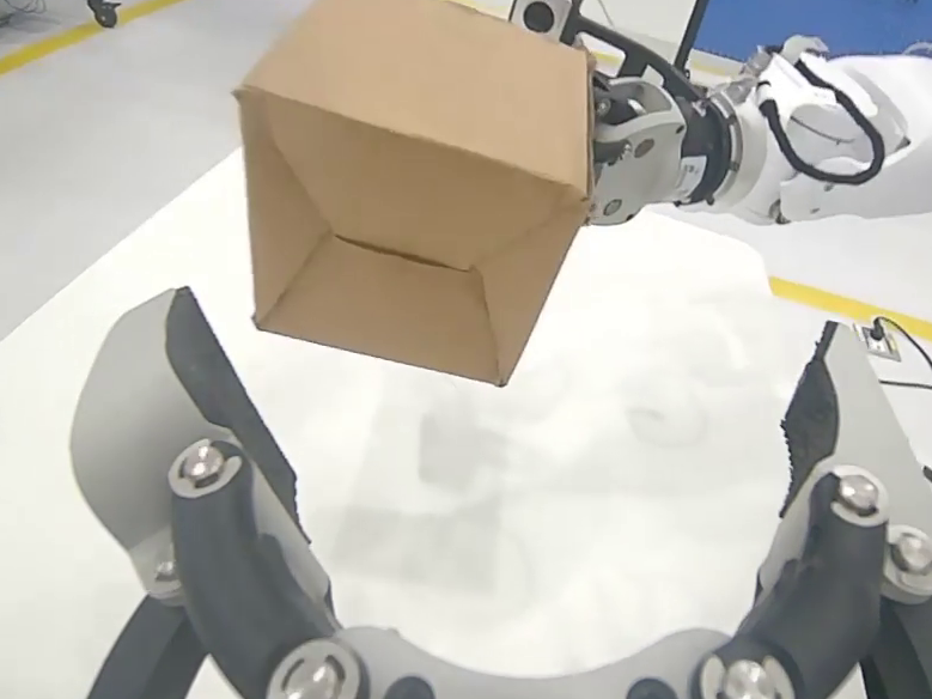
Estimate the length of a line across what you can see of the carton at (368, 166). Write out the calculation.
Real span ≈ 7.7 cm
Edges: (242, 135), (585, 221)
Span in the image = sqrt((585 - 242)^2 + (221 - 135)^2) = 354 px
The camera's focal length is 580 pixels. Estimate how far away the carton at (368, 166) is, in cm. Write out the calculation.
Depth = focal length * real span / span in the image = 580 * 7.7 / 354 = 12.6 cm
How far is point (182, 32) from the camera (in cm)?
214.4
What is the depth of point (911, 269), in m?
1.99
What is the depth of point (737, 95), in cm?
30.7
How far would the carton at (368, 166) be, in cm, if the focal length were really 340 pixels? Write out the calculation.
Depth = focal length * real span / span in the image = 340 * 7.7 / 354 = 7.4 cm
